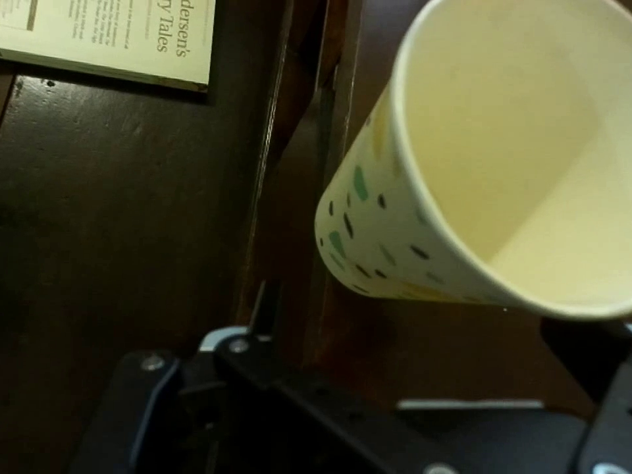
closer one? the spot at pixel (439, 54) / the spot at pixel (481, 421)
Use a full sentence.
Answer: The nearer to the camera, of the spot at pixel (439, 54) and the spot at pixel (481, 421), is the spot at pixel (481, 421).
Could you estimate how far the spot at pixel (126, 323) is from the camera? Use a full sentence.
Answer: From where the picture was taken, the spot at pixel (126, 323) is about 42.3 centimeters away.
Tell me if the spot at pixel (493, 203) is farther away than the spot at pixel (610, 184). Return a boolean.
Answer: true
